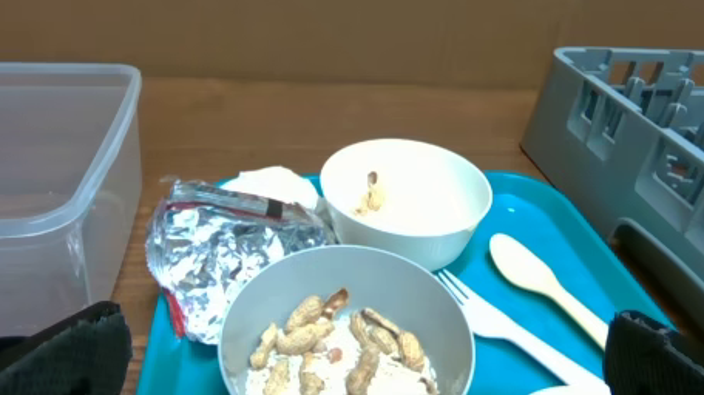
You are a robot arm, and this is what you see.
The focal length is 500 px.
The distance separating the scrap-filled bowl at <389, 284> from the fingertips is 195 mm.
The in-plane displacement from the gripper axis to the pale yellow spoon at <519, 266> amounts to 103 mm right and 146 mm down.
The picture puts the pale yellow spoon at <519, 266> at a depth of 340 mm.
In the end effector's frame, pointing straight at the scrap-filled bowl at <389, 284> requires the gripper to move down.
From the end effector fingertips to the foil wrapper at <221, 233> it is 213 mm.
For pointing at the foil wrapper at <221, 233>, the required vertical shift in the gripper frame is down.
